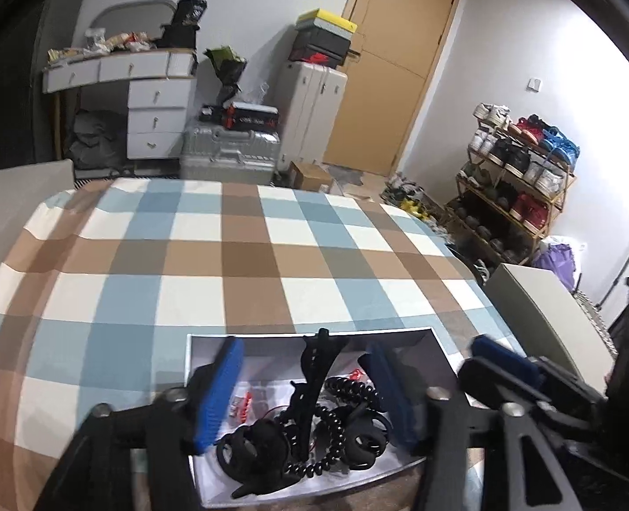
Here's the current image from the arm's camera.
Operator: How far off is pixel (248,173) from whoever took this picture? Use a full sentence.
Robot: In this image, the depth of pixel (248,173) is roughly 126.7 cm.
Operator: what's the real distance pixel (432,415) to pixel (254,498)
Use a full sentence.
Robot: The estimated distance from pixel (254,498) to pixel (432,415) is 13.7 cm.
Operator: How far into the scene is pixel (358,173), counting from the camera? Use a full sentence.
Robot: Relative to the camera, pixel (358,173) sits at a depth of 222.5 cm.
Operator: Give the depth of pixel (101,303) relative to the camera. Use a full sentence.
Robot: Seen from the camera, pixel (101,303) lies at a depth of 19.5 cm.
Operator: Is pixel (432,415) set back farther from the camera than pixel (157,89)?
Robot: no
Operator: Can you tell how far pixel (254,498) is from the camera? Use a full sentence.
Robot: Pixel (254,498) is at a depth of 11.5 cm.
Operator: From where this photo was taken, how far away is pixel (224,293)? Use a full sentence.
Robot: The photo places pixel (224,293) at a depth of 25.5 cm.
